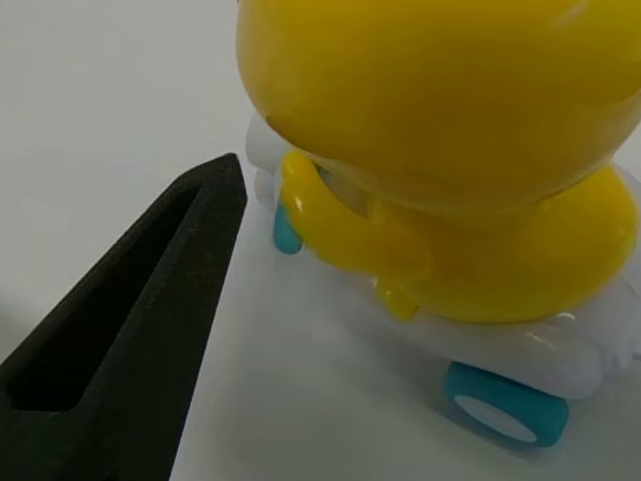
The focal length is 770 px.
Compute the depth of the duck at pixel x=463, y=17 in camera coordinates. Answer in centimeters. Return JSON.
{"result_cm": 7.6}

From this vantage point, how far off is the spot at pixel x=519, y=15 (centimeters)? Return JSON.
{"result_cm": 7.4}

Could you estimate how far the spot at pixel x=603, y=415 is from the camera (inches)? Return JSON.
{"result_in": 6.3}

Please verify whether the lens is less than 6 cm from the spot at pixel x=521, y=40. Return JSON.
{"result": false}

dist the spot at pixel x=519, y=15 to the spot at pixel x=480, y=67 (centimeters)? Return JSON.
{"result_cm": 0.7}

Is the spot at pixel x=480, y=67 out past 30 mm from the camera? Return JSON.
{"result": true}

